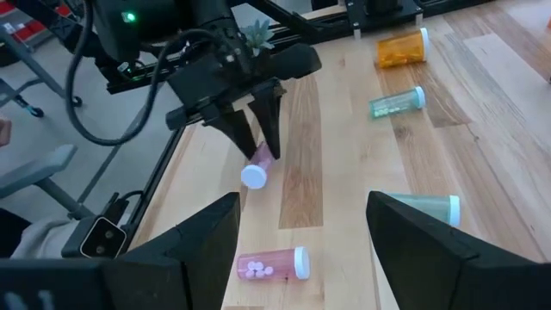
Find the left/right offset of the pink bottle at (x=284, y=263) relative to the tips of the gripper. left: 6 mm
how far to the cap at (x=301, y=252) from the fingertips roughly 145 mm
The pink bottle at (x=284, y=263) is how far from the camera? roughly 246 mm
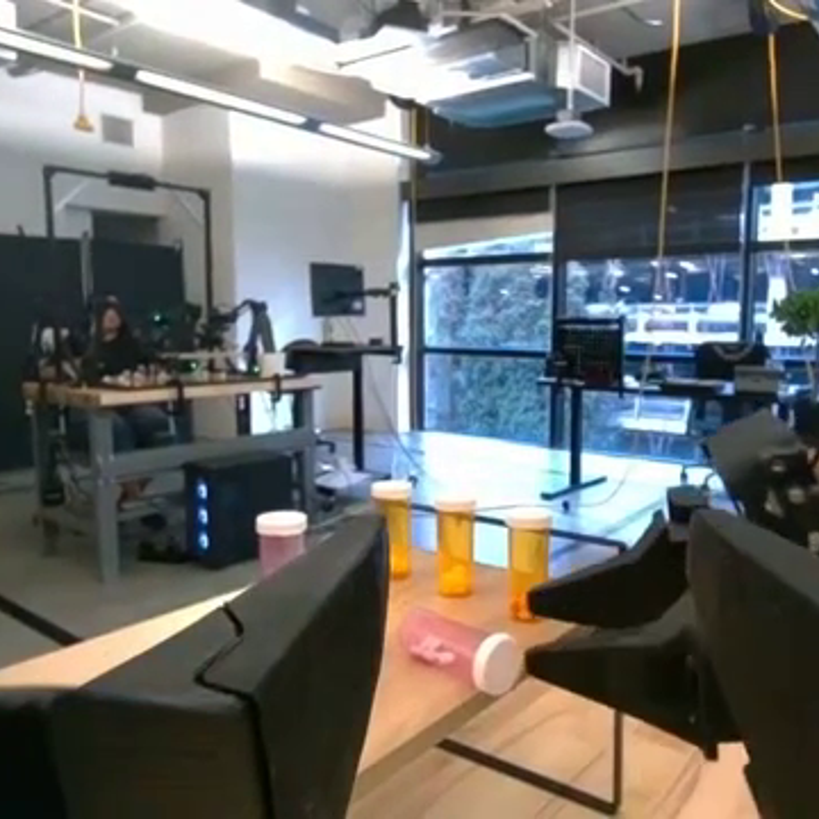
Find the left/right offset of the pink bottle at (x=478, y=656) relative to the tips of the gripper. left: 7 mm
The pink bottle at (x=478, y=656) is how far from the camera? roughly 333 mm
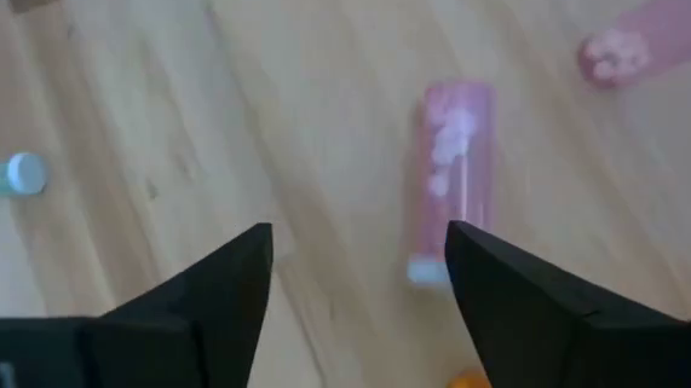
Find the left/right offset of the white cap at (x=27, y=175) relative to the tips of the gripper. left: 207 mm
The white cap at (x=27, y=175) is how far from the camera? roughly 256 mm
